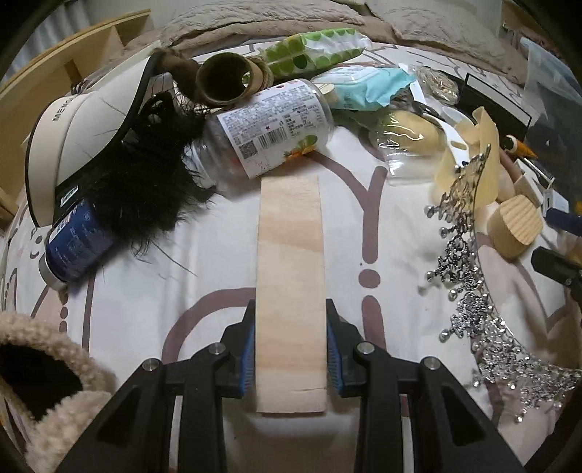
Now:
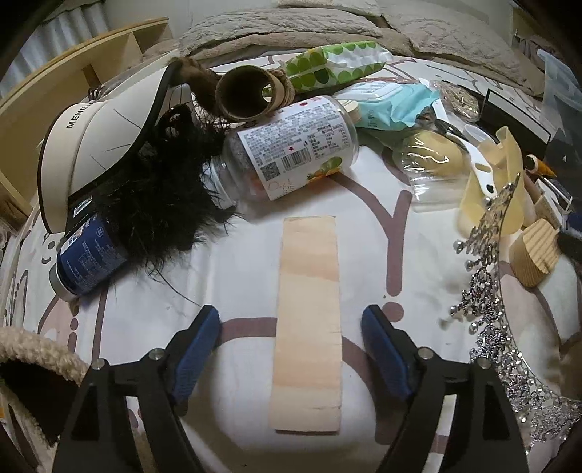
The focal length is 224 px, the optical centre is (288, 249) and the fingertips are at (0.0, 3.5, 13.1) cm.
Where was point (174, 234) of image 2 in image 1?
[158, 214]
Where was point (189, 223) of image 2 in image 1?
[172, 203]
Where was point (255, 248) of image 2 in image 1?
[234, 224]
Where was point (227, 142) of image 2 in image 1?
[207, 125]
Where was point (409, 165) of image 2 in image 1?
[384, 142]
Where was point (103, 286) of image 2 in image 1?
[91, 271]
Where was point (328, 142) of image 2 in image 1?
[303, 121]
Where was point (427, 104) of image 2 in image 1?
[402, 85]
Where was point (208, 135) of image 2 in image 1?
[189, 119]
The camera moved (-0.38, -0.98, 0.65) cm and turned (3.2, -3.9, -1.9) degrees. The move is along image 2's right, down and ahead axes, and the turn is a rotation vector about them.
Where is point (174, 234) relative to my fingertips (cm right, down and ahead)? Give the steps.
Match in image 1: (158, 214)
Lens distortion: too large to triangulate
Estimated depth ≈ 14.9 cm
Right of the camera ≈ -8.4 cm
Down from the camera ≈ -1.1 cm
Offset = (right, down, depth) - fingertips = (-8.4, -1.1, 14.9) - (0.0, 3.5, 13.1) = (-8.4, -4.6, 1.8) cm
Between the fingers? no
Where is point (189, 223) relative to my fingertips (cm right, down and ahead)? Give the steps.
Match in image 1: (172, 203)
Lens distortion: too large to triangulate
Estimated depth ≈ 15.2 cm
Right of the camera ≈ -7.2 cm
Down from the camera ≈ -1.9 cm
Offset = (right, down, depth) - fingertips = (-7.2, -1.9, 15.2) - (0.0, 3.5, 13.1) = (-7.2, -5.4, 2.1) cm
Between the fingers? no
